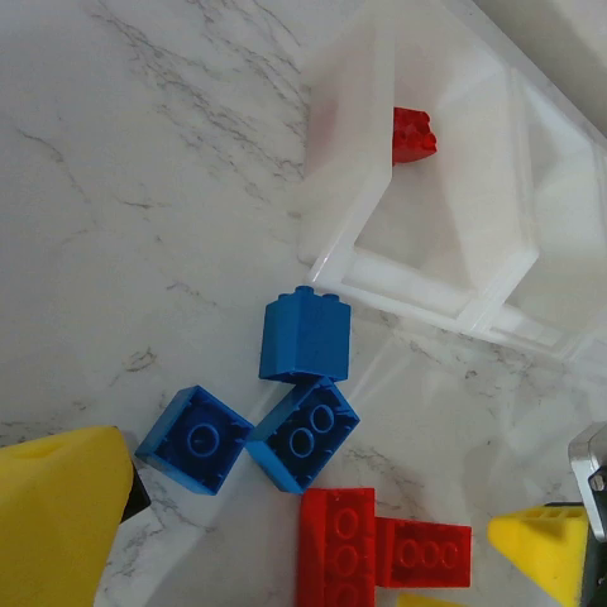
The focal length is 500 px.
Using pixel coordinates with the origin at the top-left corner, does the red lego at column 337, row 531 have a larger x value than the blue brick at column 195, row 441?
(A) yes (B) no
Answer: A
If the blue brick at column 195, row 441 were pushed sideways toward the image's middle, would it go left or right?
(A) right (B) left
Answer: A
